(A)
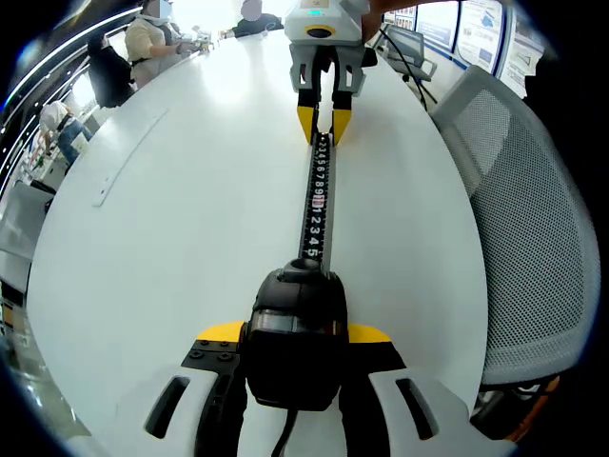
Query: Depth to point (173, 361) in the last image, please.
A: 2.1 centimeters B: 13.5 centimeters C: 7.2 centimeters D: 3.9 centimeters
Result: B
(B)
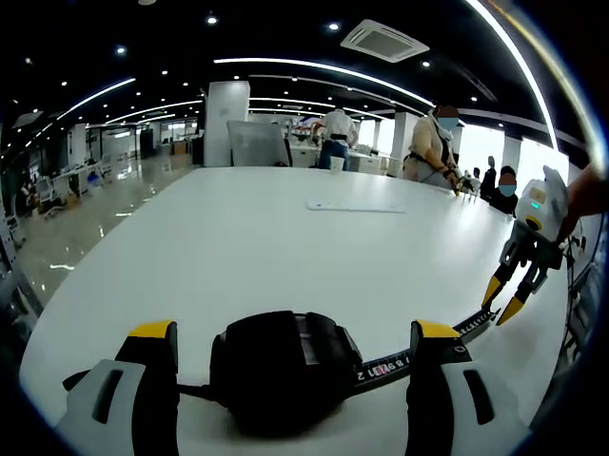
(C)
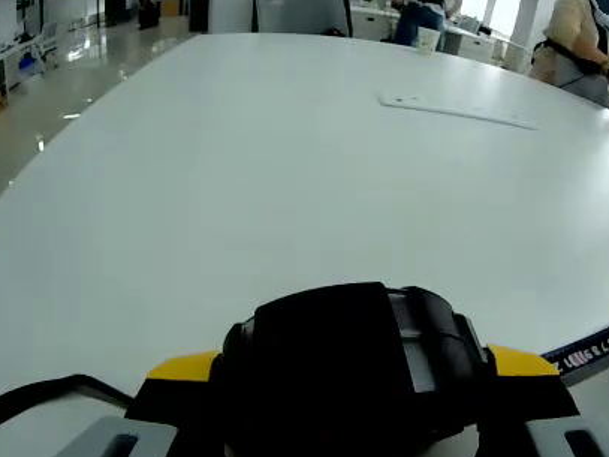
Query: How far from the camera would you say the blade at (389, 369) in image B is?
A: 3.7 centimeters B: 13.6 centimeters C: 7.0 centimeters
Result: B
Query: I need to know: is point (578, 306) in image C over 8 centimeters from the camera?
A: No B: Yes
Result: B
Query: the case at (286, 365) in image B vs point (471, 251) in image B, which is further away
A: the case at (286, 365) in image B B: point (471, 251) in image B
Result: B
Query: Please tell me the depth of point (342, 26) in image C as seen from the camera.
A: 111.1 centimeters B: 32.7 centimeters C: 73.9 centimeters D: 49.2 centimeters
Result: A
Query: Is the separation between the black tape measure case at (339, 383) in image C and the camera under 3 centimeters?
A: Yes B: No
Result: B
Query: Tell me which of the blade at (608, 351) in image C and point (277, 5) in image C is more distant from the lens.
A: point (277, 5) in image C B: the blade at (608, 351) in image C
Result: A
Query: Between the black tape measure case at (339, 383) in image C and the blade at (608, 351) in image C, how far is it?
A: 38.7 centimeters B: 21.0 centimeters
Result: B
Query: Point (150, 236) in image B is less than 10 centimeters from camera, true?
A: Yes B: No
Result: B
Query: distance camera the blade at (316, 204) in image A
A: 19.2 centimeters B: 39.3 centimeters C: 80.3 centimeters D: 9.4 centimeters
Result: A
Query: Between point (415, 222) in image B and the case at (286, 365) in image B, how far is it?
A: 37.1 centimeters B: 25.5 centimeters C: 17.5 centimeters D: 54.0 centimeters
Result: D
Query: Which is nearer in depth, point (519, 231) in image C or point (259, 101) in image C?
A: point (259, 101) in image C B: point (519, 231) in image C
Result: B
